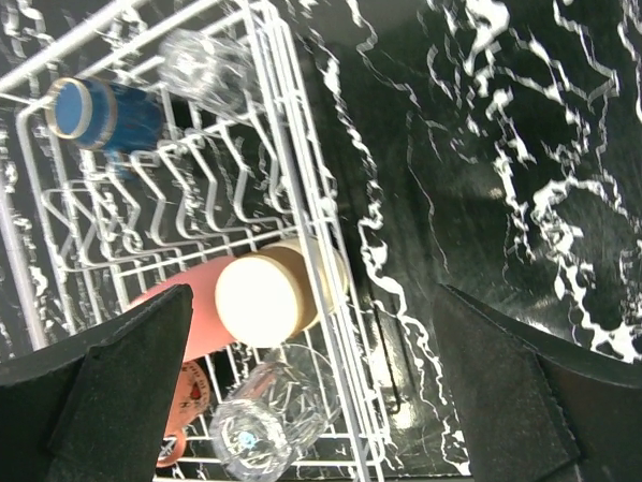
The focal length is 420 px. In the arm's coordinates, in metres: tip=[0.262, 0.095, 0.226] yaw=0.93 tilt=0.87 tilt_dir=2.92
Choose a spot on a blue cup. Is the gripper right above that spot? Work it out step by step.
Blue cup: at (102, 115)
Going straight down, the gripper lands at: (431, 241)
Error right in the image ≈ -0.251 m
Error up in the image ≈ 0.107 m
Image right, in the arm's axes = (cos(yaw), sin(yaw)) = (cos(0.93), sin(0.93)) = (0.598, 0.802)
Image up, in the arm's axes = (-sin(yaw), cos(yaw)) = (-0.802, 0.598)
Move = error right · image right + error up · image up = -0.251 · (0.598, 0.802) + 0.107 · (-0.802, 0.598) = (-0.236, -0.137) m
Goal = tip + move = (0.262, 0.095) + (-0.236, -0.137) = (0.026, -0.042) m
Length of the move = √((-0.236)² + (-0.137)²) = 0.273 m
Lined up (within 0.02 m)? 0.273 ≥ 0.02, so no
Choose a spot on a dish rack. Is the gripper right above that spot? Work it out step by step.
Dish rack: at (227, 185)
Going straight down, the gripper lands at: (431, 241)
Error right in the image ≈ -0.198 m
Error up in the image ≈ 0.050 m
Image right, in the arm's axes = (cos(yaw), sin(yaw)) = (cos(0.93), sin(0.93)) = (0.598, 0.802)
Image up, in the arm's axes = (-sin(yaw), cos(yaw)) = (-0.802, 0.598)
Move = error right · image right + error up · image up = -0.198 · (0.598, 0.802) + 0.050 · (-0.802, 0.598) = (-0.159, -0.129) m
Goal = tip + move = (0.262, 0.095) + (-0.159, -0.129) = (0.103, -0.034) m
Length of the move = √((-0.159)² + (-0.129)²) = 0.205 m
Lined up (within 0.02 m)? 0.205 ≥ 0.02, so no
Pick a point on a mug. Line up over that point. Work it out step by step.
Mug: at (190, 397)
Going straight down, the gripper lands at: (431, 241)
Error right in the image ≈ -0.217 m
Error up in the image ≈ -0.156 m
Image right, in the arm's axes = (cos(yaw), sin(yaw)) = (cos(0.93), sin(0.93)) = (0.598, 0.802)
Image up, in the arm's axes = (-sin(yaw), cos(yaw)) = (-0.802, 0.598)
Move = error right · image right + error up · image up = -0.217 · (0.598, 0.802) + (-0.156) · (-0.802, 0.598) = (-0.005, -0.267) m
Goal = tip + move = (0.262, 0.095) + (-0.005, -0.267) = (0.257, -0.172) m
Length of the move = √((-0.005)² + (-0.267)²) = 0.267 m
Lined up to begin with (within 0.02 m)? 0.267 ≥ 0.02, so no
